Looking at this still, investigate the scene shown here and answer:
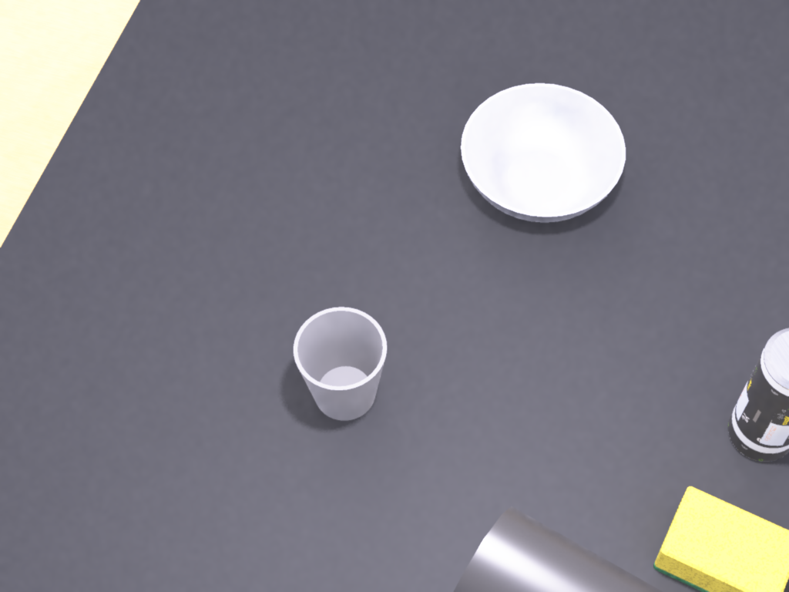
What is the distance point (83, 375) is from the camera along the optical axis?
1086 millimetres

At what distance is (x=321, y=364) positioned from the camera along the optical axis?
1.066 m

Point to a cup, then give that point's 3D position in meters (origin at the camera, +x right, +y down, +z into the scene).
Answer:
(341, 361), at (-0.043, 0.054, 1.076)

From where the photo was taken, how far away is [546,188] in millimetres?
1167

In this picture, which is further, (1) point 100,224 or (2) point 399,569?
(1) point 100,224

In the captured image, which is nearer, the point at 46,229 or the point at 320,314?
the point at 320,314

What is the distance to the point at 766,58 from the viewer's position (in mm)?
1242

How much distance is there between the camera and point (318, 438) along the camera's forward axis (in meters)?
1.054

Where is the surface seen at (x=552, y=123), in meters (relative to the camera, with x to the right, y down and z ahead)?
(0.144, -0.157, 1.188)

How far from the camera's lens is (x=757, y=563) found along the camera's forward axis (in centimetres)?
95.6

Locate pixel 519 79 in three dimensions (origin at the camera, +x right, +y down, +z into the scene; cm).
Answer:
(11.8, -20.4, 123.4)

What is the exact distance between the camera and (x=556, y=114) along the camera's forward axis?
1.184 m

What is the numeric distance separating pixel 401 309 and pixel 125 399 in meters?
0.242

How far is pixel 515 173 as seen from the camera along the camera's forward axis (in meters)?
1.175

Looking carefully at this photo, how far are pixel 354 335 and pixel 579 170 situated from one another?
278 millimetres

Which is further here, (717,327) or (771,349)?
(717,327)

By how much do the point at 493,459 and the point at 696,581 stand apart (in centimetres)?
18.1

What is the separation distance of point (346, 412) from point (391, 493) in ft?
0.241
